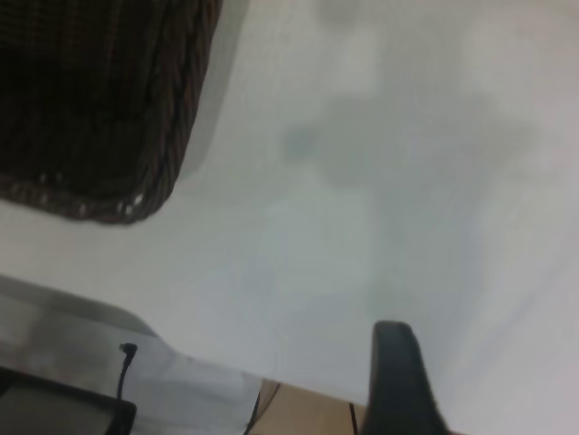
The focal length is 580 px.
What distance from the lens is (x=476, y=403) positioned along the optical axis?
440 millimetres

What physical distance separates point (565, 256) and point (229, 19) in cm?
27.3

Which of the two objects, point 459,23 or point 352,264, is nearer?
point 459,23

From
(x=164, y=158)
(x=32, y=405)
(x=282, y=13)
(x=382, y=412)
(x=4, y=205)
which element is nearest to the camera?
(x=382, y=412)

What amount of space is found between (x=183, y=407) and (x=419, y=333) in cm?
47.4

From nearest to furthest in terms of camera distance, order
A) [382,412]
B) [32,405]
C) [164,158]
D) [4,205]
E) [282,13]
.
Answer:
[382,412]
[164,158]
[282,13]
[4,205]
[32,405]

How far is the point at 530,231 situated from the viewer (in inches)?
15.63

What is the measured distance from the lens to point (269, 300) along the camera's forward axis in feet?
1.368

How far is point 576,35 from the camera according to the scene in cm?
35.7

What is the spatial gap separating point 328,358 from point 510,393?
0.453ft

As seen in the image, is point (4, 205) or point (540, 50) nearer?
point (540, 50)

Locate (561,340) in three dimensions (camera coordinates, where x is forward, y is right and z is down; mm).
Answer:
(422, 195, 89)

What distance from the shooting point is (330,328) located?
1.387 feet

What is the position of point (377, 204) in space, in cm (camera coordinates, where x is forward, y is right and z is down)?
(39.3, 6.0, -0.9)

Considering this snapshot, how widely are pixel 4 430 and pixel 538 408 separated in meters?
0.604

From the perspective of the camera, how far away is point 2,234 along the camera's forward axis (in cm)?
40.6

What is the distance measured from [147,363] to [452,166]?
0.540 metres

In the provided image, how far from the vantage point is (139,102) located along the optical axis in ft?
1.189

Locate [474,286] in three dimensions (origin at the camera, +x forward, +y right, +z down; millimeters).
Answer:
(410, 129, 48)

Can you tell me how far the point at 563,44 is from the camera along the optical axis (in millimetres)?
359

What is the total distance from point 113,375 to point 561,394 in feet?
1.846

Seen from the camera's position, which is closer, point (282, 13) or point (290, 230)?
point (282, 13)

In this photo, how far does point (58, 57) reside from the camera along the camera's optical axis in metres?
0.358
